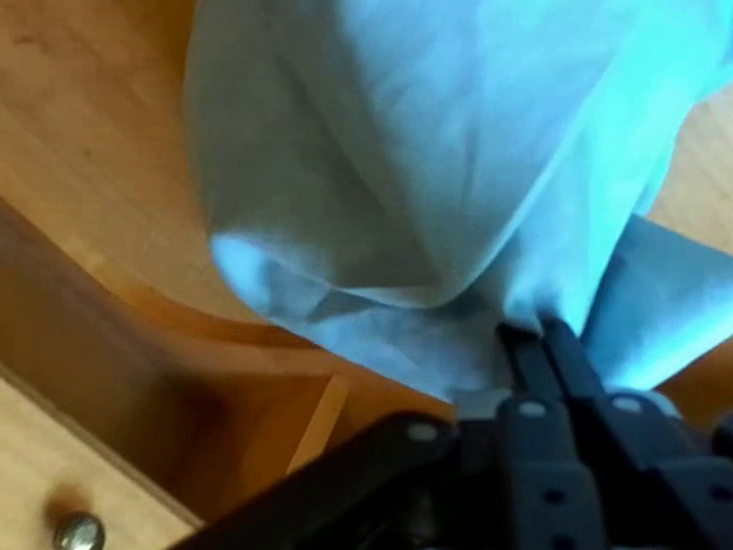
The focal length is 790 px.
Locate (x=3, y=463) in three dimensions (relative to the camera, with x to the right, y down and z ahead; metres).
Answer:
(-0.149, 0.077, 0.331)

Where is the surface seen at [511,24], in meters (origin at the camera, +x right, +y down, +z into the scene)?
(0.028, -0.049, 0.152)

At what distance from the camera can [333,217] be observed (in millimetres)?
186

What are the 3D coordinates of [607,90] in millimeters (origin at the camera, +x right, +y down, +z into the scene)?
(48, -37, 155)

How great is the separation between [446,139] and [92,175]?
37.7 cm

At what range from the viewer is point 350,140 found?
0.172 m

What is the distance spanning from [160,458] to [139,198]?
7.08 inches

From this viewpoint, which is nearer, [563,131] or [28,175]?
[563,131]

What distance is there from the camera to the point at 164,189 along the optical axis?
1.569 feet

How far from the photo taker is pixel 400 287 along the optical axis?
0.174 meters

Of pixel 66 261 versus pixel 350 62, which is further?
pixel 66 261

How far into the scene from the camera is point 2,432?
1.096 ft

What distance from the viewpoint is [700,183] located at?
12.57 inches

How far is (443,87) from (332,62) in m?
0.025

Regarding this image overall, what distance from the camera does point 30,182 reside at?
50.7cm

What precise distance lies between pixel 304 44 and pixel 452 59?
0.115 feet

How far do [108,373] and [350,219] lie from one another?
1.313 ft

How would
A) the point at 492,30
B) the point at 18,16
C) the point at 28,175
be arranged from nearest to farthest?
the point at 492,30
the point at 18,16
the point at 28,175

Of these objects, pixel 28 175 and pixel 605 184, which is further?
pixel 28 175

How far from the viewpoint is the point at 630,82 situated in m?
0.157

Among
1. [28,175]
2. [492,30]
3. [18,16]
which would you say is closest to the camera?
[492,30]

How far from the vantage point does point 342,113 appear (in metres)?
0.170

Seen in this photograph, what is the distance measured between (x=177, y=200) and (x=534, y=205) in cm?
35.8
